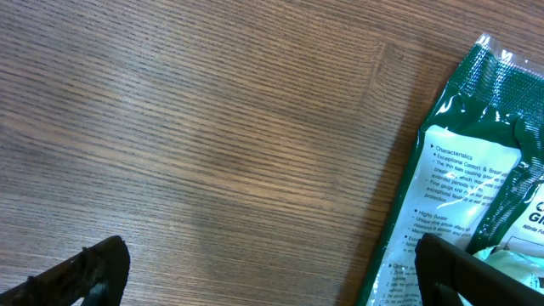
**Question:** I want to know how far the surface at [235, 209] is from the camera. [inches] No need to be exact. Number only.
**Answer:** 6

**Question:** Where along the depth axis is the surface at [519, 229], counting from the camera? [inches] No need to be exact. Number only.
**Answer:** 6

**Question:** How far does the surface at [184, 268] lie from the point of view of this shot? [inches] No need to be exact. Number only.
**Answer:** 6

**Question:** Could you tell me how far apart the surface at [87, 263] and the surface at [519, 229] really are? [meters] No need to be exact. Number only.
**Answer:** 0.21

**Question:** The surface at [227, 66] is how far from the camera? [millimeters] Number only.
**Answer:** 132

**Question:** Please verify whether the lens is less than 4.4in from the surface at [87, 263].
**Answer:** Yes.

